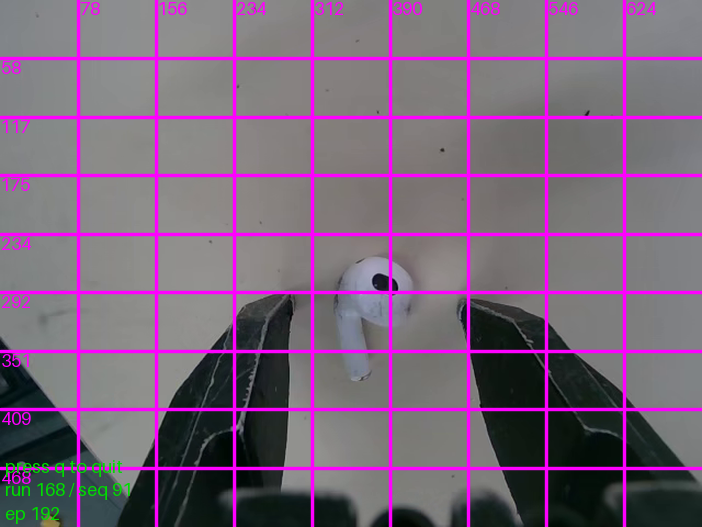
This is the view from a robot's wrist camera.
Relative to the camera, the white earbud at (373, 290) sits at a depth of 0.093 m.
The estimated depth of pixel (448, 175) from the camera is 0.099 m.
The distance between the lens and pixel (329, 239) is 0.105 m.
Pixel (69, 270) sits 0.112 m from the camera.
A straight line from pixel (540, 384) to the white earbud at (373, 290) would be 0.038 m long.
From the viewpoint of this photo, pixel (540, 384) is 0.068 m away.
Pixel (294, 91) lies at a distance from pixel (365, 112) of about 0.017 m.
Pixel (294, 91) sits 0.096 m from the camera.
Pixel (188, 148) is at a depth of 0.100 m.
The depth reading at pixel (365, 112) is 0.096 m.
